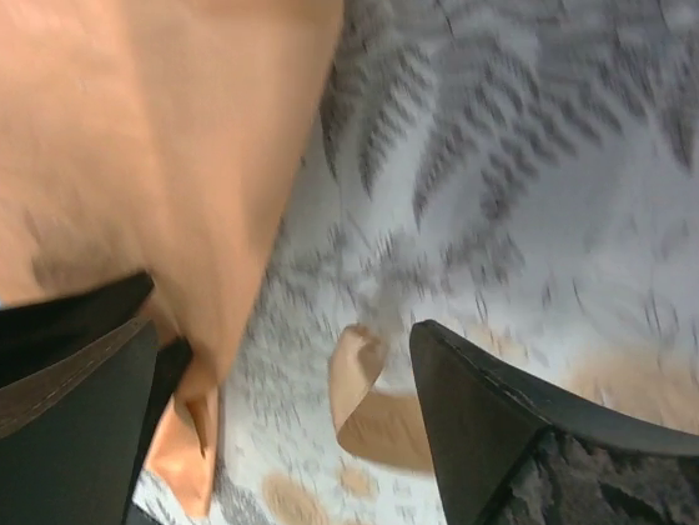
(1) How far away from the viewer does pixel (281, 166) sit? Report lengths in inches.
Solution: 6.7
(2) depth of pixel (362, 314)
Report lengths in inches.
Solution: 7.5
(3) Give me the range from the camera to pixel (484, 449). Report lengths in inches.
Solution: 3.9
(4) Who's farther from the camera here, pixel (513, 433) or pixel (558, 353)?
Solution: pixel (558, 353)
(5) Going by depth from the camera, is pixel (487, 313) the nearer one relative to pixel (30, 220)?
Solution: Yes
